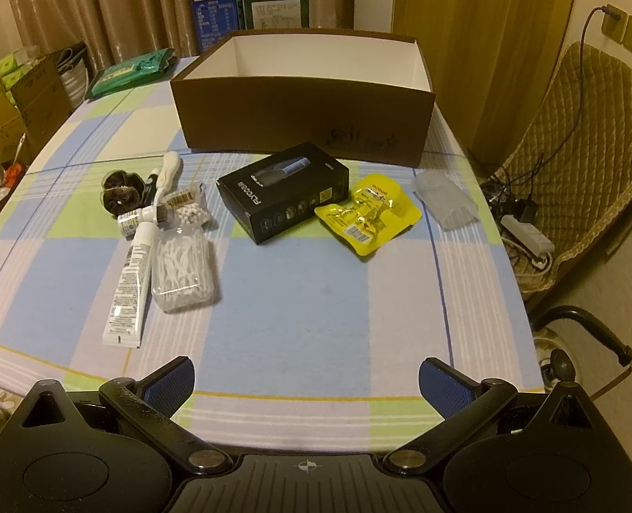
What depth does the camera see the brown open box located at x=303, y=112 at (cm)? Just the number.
41.0
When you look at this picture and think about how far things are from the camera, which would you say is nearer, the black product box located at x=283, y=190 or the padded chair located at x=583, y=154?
black product box
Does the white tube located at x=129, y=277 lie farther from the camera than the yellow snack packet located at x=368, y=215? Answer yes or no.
No.
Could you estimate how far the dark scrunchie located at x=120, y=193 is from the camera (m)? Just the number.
0.363
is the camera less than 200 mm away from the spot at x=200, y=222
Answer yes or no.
No.
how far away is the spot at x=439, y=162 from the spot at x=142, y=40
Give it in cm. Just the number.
171.1
